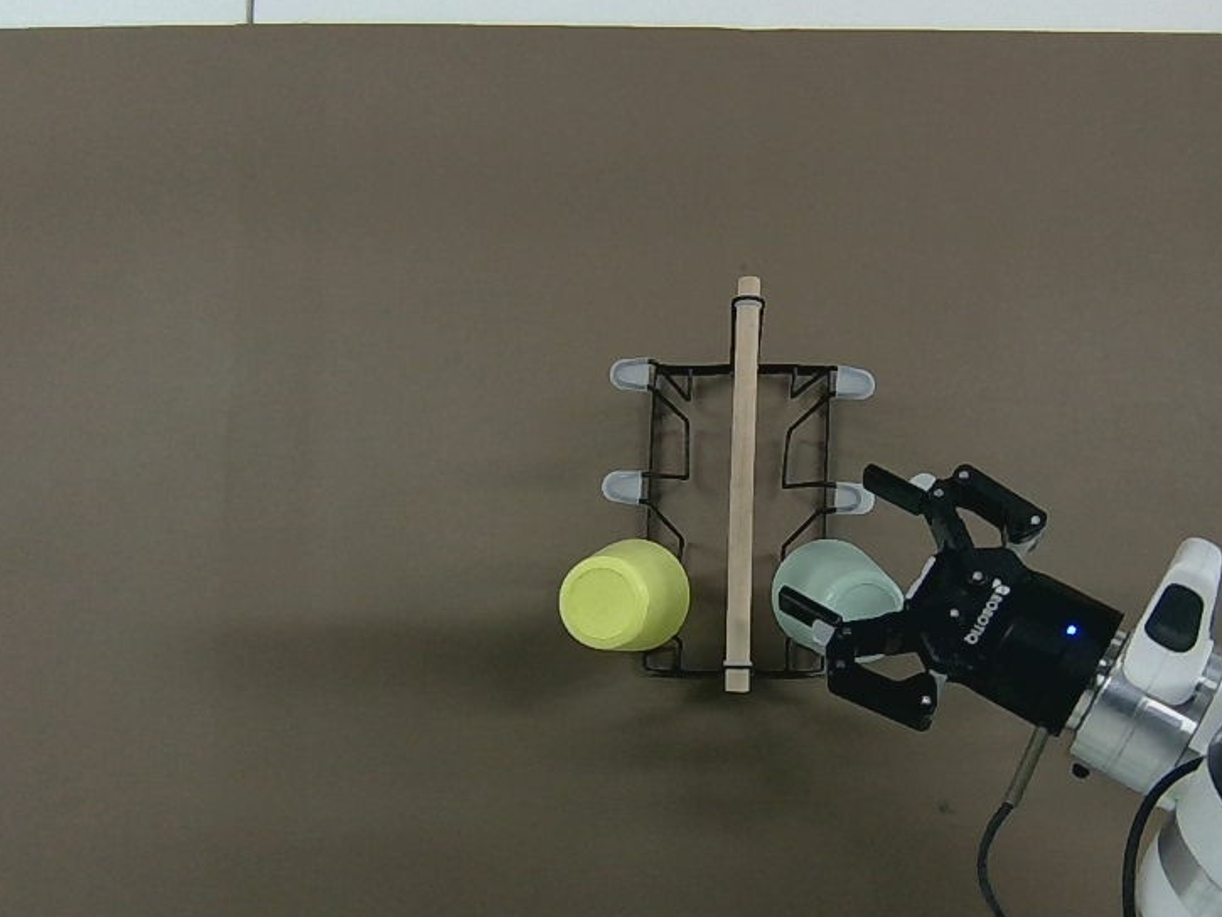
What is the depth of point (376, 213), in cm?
88.6
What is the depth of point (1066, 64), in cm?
89.6
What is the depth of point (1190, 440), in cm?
86.7
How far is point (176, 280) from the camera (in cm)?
87.8
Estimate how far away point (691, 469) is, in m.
0.854
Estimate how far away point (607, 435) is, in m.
0.869
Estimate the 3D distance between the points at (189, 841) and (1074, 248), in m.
0.783
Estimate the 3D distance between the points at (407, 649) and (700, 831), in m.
0.252
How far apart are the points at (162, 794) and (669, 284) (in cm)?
52.6
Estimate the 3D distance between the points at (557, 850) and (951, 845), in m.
0.285
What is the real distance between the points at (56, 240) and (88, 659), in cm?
32.1
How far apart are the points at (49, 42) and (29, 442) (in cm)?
31.7
